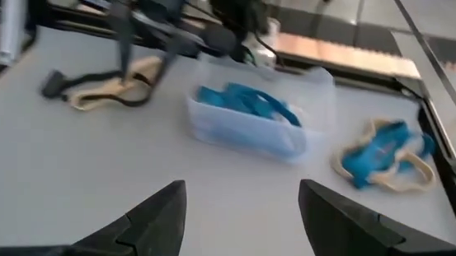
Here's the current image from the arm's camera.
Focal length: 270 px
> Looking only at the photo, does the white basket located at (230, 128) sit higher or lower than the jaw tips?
In the photo, the white basket located at (230, 128) appears higher than the jaw tips.
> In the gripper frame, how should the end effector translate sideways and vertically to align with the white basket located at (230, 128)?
Move 0.2 centimetres to the right and 5.2 centimetres down.
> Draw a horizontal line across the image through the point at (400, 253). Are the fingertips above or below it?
In the image, the fingertips are above the point at (400, 253).
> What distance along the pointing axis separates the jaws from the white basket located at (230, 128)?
It's 26.2 centimetres.
